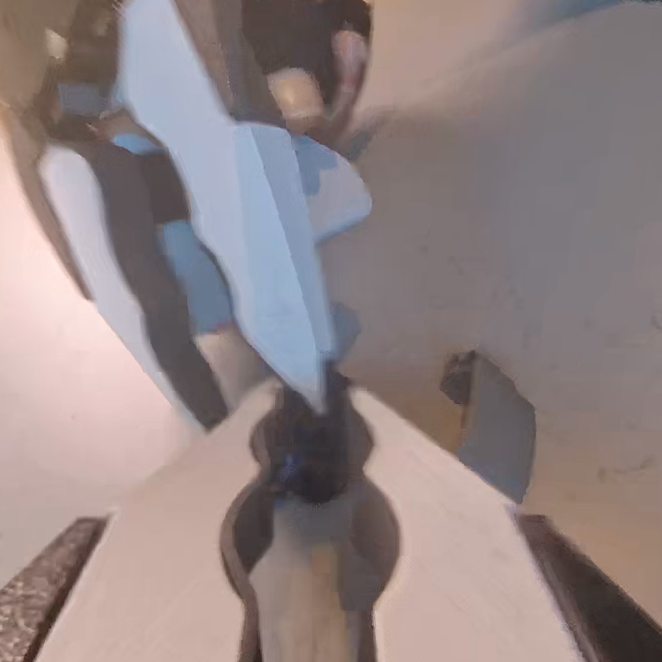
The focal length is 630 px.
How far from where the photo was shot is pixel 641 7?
0.291m

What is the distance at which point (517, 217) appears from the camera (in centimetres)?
23.6

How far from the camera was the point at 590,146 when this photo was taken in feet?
0.818

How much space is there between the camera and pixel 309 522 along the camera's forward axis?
17.8 cm

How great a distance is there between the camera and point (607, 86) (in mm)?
267

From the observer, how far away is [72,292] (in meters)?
0.255

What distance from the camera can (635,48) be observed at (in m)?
0.277

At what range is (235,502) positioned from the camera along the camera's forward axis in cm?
9.4
